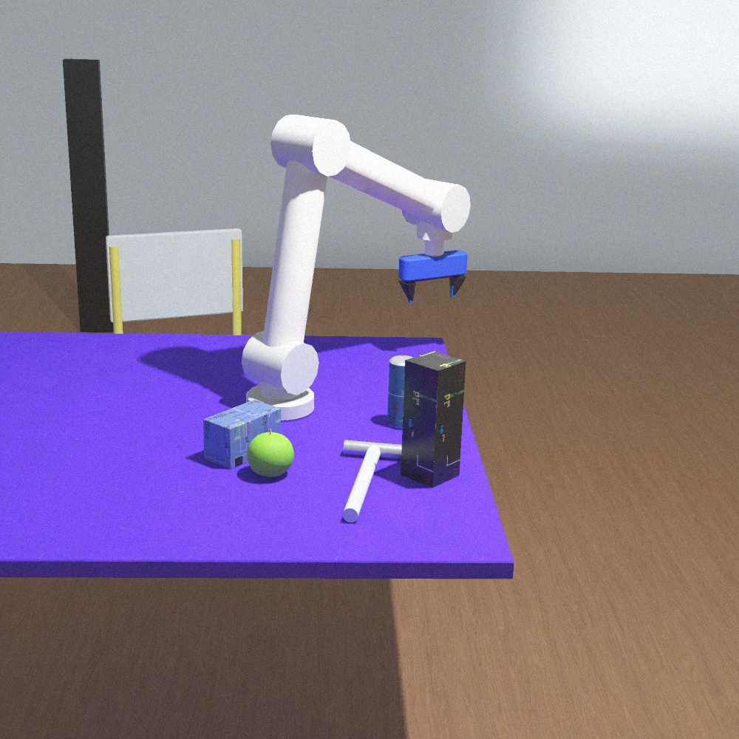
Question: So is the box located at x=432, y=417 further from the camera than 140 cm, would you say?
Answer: yep

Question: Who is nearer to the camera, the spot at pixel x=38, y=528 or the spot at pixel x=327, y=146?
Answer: the spot at pixel x=38, y=528

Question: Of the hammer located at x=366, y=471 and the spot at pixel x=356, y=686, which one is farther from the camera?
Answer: the spot at pixel x=356, y=686

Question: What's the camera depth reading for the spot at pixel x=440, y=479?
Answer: 189 cm

